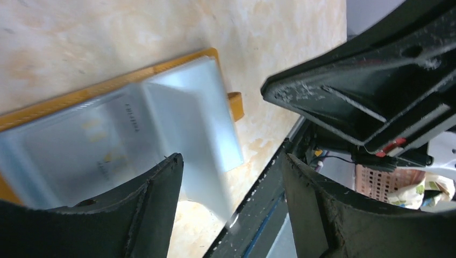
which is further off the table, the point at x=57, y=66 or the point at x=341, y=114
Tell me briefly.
The point at x=341, y=114 is higher.

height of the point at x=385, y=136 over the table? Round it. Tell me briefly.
It's 5in up.

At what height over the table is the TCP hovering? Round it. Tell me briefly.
I'd estimate 2in.

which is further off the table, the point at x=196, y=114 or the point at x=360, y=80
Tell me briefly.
It's the point at x=360, y=80.

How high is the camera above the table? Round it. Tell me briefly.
The camera is at 6in.

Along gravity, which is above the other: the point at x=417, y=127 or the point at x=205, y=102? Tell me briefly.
The point at x=417, y=127 is higher.

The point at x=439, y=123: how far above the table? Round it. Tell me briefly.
Its height is 6in.

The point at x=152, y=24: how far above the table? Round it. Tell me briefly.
Its height is 0in.

